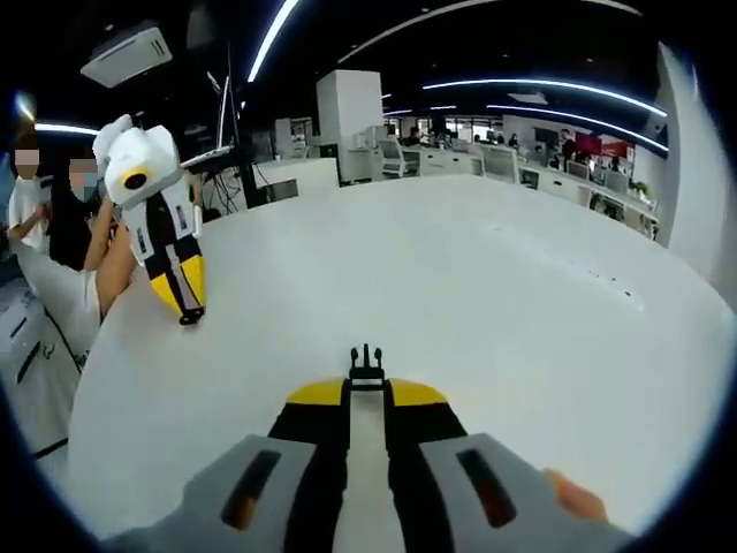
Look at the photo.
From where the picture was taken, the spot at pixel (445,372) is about 0.5 ft away.
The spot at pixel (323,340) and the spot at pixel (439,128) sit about 18.7 ft from each other.
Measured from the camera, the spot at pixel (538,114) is 10.9 ft away.
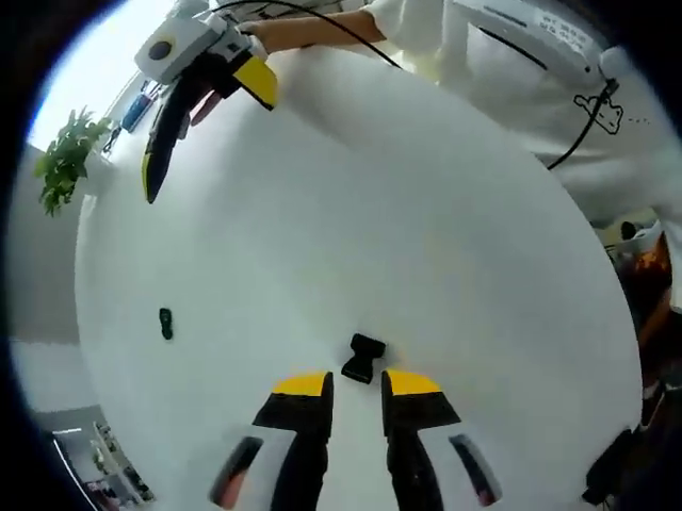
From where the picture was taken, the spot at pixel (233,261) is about 0.5 ft away.
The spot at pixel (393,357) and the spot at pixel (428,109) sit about 0.6 ft from each other.
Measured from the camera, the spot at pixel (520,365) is 0.4 ft away.
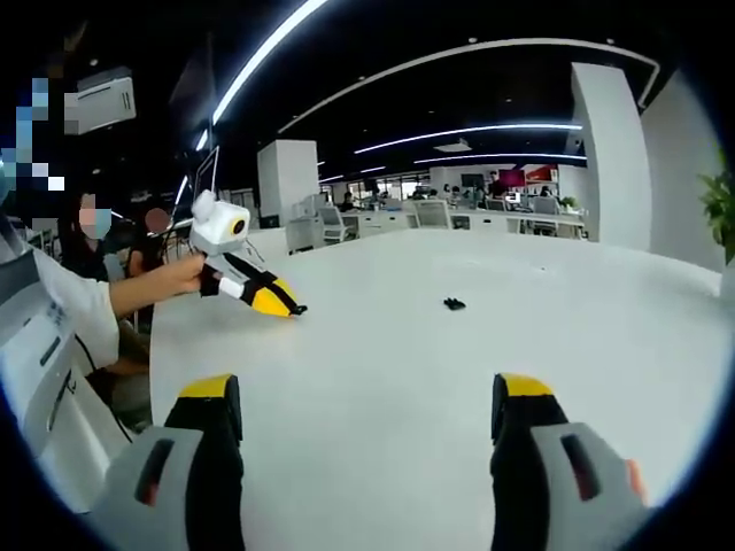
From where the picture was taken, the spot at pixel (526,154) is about 13.8 ft away.
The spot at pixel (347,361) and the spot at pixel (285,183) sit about 16.0 ft from each other.
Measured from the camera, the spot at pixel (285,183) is 14.4 ft away.
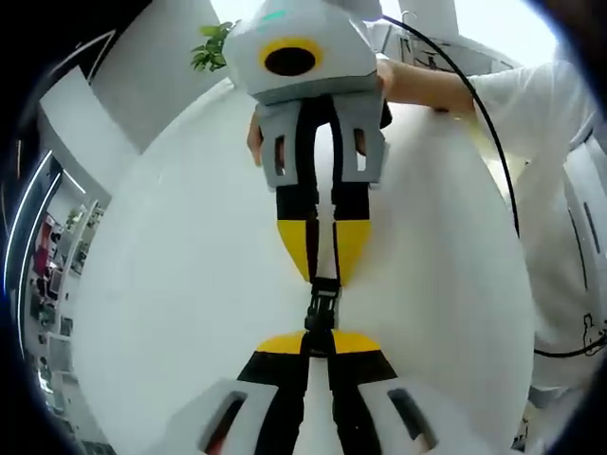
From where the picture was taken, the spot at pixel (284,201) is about 0.4 ft away.
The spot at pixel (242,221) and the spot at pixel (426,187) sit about 0.7 ft from each other.
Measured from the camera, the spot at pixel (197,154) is 1.2 ft away.
